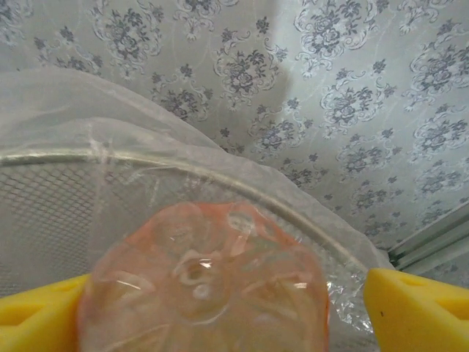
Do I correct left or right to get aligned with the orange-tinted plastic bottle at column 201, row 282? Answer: left
